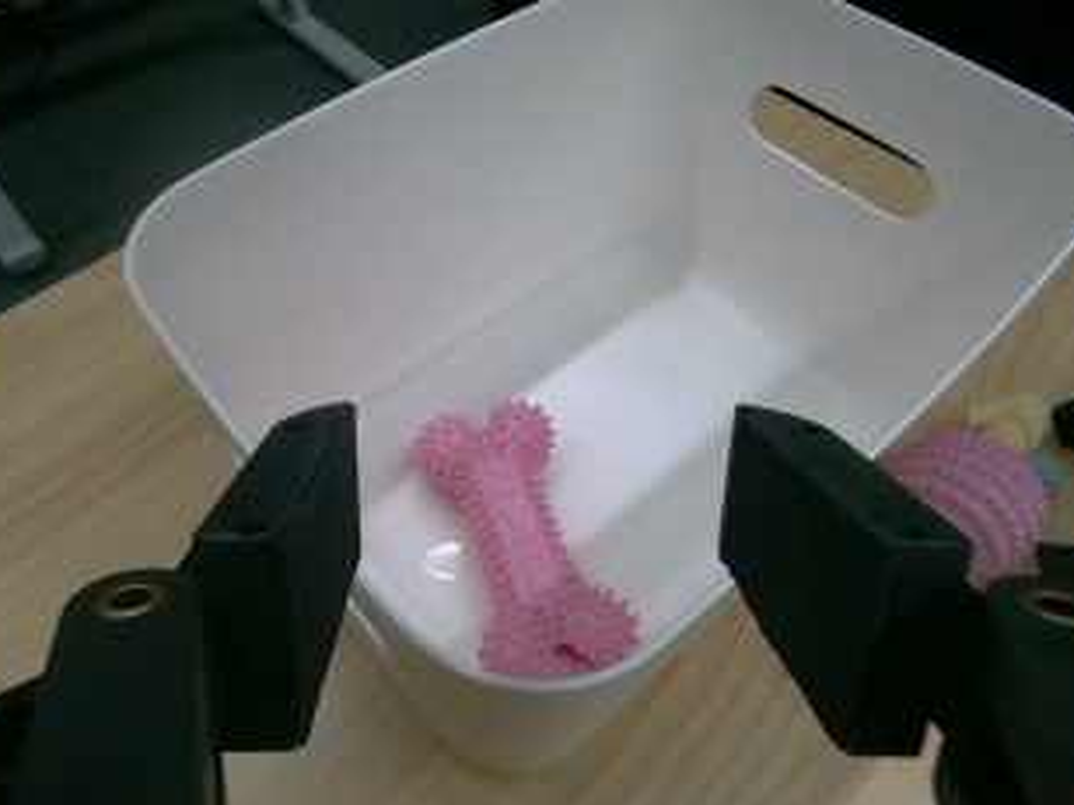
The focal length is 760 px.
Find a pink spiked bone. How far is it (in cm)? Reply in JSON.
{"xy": [564, 617], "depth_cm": 26.6}
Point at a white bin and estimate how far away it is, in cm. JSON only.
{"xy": [526, 229], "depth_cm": 34.8}
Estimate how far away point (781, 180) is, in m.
0.32
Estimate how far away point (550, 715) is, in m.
0.17
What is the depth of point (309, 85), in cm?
156.6
